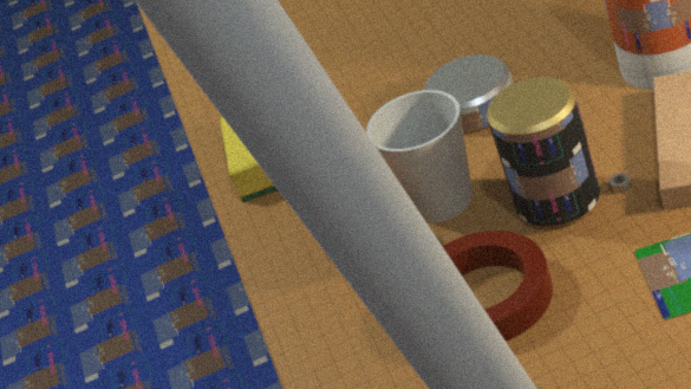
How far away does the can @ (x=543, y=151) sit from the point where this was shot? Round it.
Depth: 114 cm.
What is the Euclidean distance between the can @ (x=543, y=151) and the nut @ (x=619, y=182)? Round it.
11 cm
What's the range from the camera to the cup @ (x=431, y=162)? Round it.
About 120 cm.
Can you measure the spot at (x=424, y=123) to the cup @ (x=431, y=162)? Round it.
Approximately 7 cm.
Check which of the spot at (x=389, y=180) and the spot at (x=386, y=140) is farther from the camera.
Looks like the spot at (x=386, y=140).
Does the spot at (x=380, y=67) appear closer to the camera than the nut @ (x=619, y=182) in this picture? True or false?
False.
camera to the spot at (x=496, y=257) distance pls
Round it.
Its depth is about 117 cm.
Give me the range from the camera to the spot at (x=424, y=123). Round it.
Close to 126 cm.
